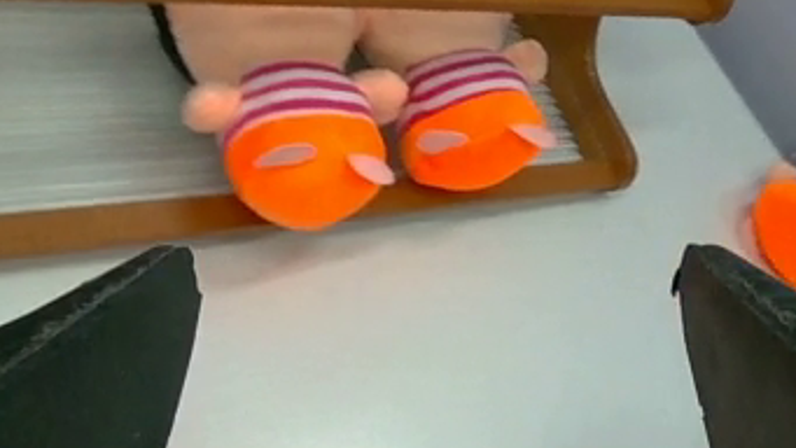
gap fingertips the orange-footed striped doll at (x=297, y=122) (centimeters): 31.3
